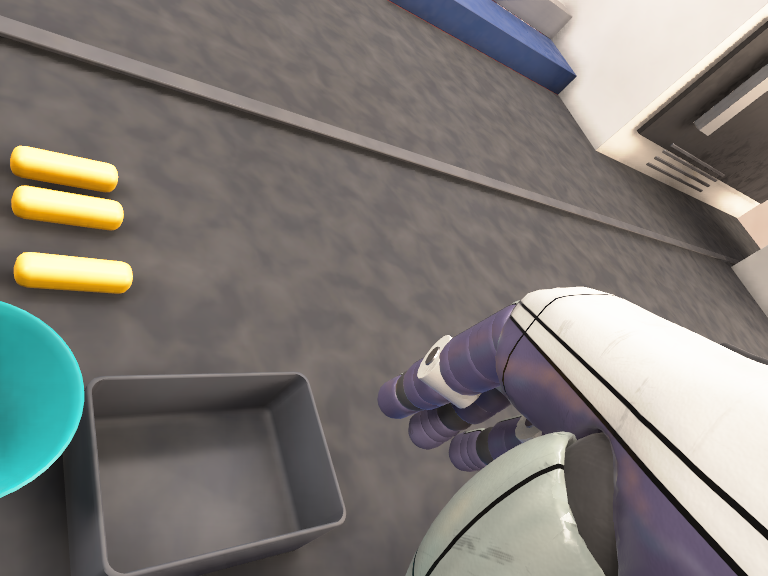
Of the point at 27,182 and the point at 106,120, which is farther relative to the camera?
the point at 106,120

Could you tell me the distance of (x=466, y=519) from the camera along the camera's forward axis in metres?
0.08

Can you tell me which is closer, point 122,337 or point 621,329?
point 621,329

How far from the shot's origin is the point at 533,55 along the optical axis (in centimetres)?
147.7

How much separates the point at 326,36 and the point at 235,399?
0.70 metres

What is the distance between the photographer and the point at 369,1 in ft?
3.71

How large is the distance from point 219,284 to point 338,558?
0.24 m

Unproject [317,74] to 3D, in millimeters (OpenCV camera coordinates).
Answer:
(-96, -307, 826)

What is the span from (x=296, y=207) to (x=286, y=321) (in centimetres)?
15.6

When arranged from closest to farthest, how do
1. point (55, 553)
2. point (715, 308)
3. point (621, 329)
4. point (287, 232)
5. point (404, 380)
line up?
1. point (621, 329)
2. point (404, 380)
3. point (55, 553)
4. point (287, 232)
5. point (715, 308)

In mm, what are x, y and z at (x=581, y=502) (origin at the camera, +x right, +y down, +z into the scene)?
(26, 28, 75)

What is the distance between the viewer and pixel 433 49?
3.943 ft

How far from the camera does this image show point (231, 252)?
52.7 centimetres

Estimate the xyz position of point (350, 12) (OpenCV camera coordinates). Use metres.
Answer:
(-0.061, -0.498, 1.037)

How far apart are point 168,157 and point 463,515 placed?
536 mm

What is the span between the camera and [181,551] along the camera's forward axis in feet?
1.17

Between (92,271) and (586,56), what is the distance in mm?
1537

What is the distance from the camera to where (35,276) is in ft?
1.25

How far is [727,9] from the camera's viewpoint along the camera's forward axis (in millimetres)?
1323

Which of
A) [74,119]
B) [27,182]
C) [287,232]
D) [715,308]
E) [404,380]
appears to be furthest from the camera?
[715,308]

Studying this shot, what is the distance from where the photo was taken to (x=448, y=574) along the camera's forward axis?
81mm

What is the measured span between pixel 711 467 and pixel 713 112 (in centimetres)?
169.0

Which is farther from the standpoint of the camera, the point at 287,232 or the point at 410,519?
the point at 287,232
